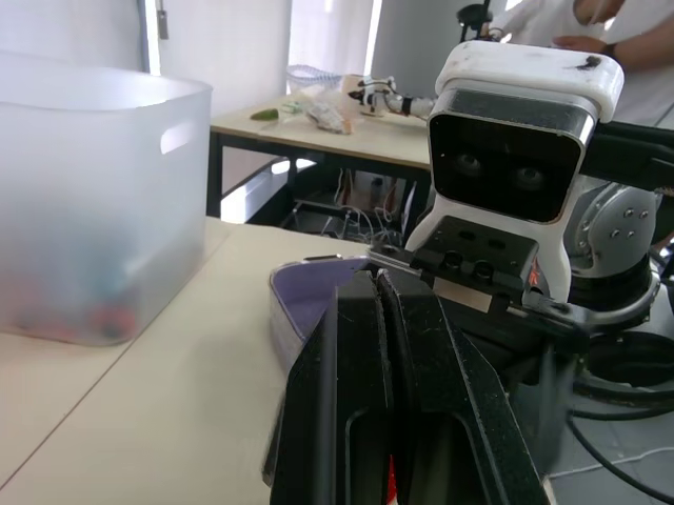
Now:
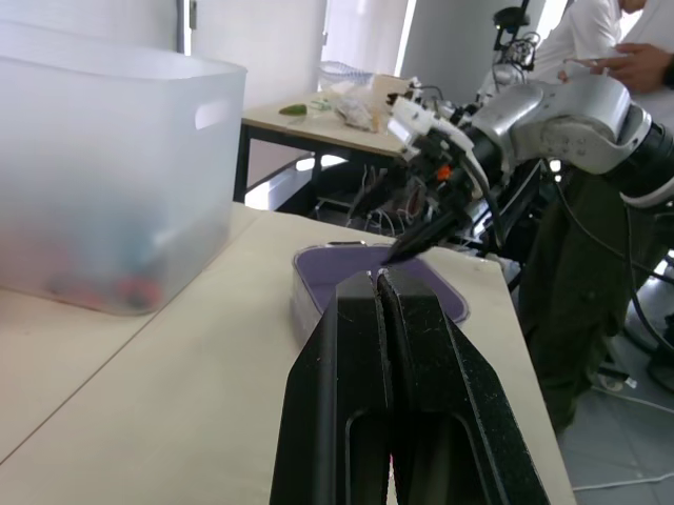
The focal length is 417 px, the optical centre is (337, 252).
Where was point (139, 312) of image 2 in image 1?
[114, 342]
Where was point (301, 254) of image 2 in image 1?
[277, 272]
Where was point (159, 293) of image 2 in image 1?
[134, 320]
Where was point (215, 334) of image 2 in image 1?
[194, 358]
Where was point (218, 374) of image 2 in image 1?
[199, 401]
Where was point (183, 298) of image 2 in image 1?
[160, 323]
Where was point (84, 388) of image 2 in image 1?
[60, 428]
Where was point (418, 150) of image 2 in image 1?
moved
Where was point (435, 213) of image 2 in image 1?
moved
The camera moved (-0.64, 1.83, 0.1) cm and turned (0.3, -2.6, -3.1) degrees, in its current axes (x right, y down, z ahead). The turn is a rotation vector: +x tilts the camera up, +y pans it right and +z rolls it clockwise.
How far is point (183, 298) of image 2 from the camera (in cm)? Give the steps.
Match in image 1: (160, 323)
Lens distortion: small
Without the rotation = (160, 323) rotated by (-0.3, 2.6, 3.1) degrees = (178, 315)
Shift in y = 315 − 298 = 17 px
Pixels from centre = 315 − 252 = 63 px
Depth = (focal length × move down − pixels from centre × move ahead) ÷ shift = (417 × 1.83 − 63 × 0.1) ÷ 17 = (763.11 − 6.3) ÷ 17 = 756.81 ÷ 17 = 44.5 cm
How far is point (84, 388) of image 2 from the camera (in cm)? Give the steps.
Match in image 1: (60, 428)
Lens distortion: small
Without the rotation = (60, 428) rotated by (-0.3, 2.6, 3.1) degrees = (77, 411)
Shift in y = 411 − 388 = 23 px
Pixels from centre = 411 − 252 = 159 px
Depth = (focal length × move down − pixels from centre × move ahead) ÷ shift = (417 × 1.83 − 159 × 0.1) ÷ 23 = (763.11 − 15.9) ÷ 23 = 747.21 ÷ 23 = 32.5 cm
